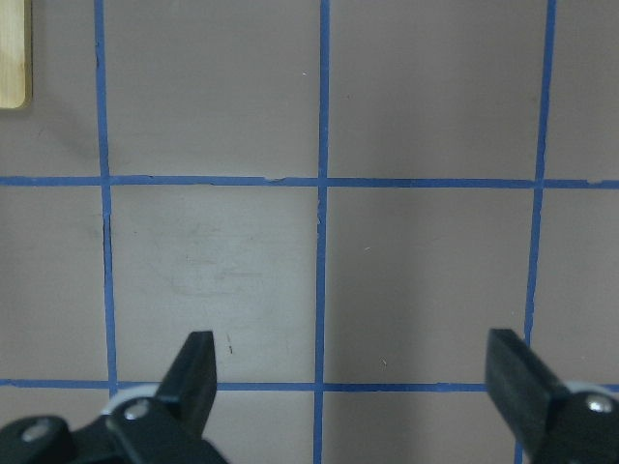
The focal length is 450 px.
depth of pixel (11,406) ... 52 cm
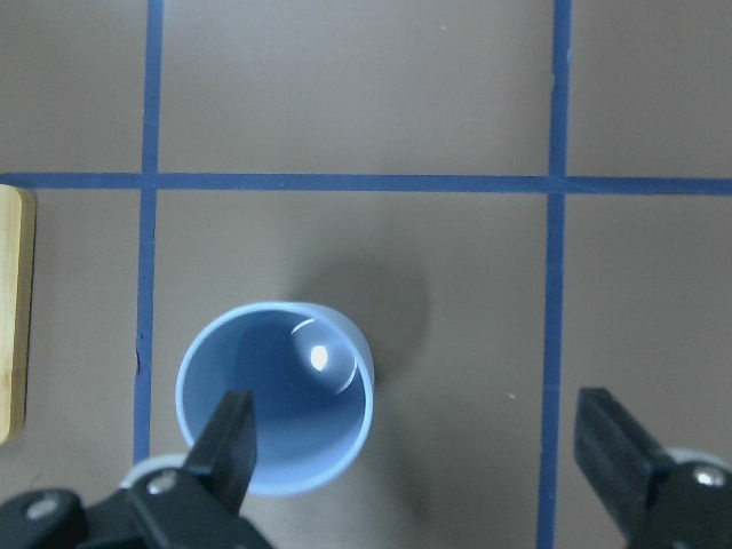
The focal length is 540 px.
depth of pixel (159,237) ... 32 cm
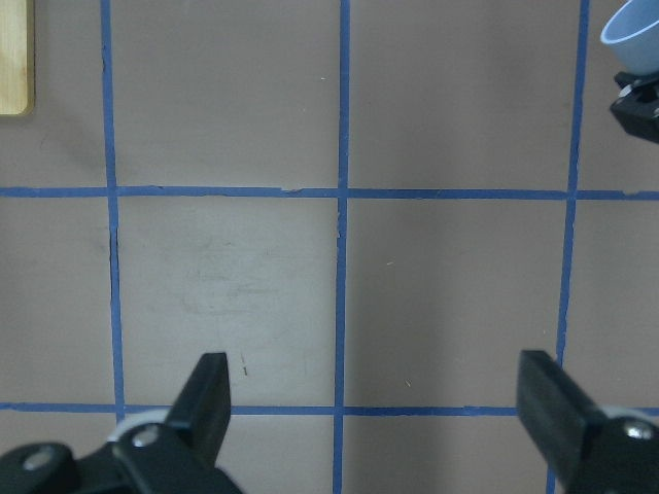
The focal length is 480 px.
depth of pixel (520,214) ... 50 cm
